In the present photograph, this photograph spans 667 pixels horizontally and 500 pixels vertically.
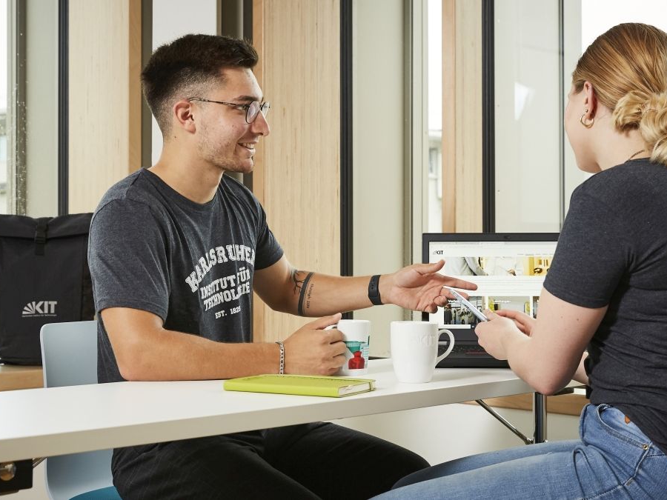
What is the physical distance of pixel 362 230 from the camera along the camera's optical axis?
322 cm

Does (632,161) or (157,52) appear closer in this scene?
(632,161)

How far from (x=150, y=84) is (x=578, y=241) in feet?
3.92

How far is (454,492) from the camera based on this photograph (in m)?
1.17

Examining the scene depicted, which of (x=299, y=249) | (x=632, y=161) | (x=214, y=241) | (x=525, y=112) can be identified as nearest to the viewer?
(x=632, y=161)

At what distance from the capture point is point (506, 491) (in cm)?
116

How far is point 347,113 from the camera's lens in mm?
3192

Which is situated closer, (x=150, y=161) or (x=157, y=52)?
(x=157, y=52)

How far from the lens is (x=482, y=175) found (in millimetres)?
2709

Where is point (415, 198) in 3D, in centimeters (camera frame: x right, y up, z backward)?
(32, 20, -317)

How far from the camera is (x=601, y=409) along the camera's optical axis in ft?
4.00

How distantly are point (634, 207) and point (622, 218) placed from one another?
0.08ft

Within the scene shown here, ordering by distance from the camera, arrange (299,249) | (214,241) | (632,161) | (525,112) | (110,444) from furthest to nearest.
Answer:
(299,249), (525,112), (214,241), (632,161), (110,444)

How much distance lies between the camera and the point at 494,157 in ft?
8.92

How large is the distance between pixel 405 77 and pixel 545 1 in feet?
2.21

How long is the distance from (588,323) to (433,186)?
1.91 meters

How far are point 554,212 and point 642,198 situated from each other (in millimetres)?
1506

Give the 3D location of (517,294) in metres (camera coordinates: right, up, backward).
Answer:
(0.45, -0.11, -2.00)

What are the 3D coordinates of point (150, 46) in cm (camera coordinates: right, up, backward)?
(-78, 87, -346)

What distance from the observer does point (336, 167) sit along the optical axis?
10.4 ft

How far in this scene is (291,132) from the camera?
3212 millimetres

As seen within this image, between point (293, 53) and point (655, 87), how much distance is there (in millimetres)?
2114

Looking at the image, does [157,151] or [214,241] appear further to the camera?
[157,151]
